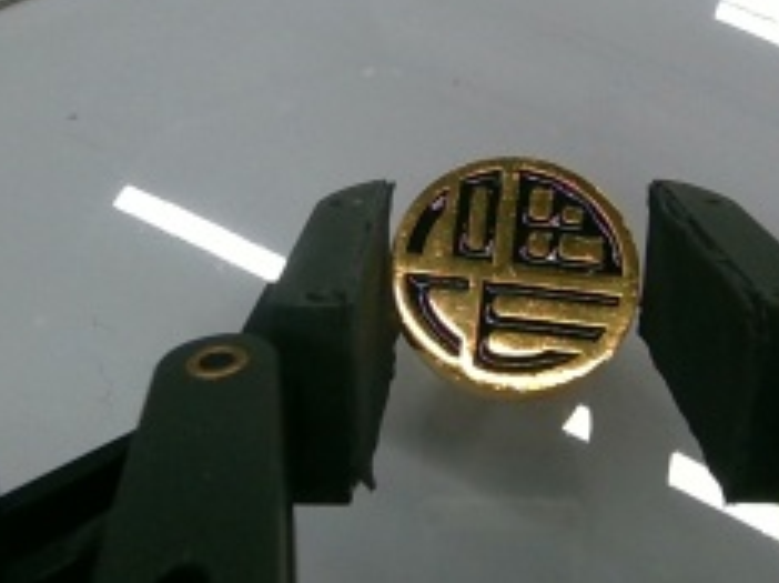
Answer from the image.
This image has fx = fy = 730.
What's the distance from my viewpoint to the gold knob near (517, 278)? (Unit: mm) Approx. 91mm
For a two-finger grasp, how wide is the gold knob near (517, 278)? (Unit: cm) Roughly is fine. Approx. 3cm
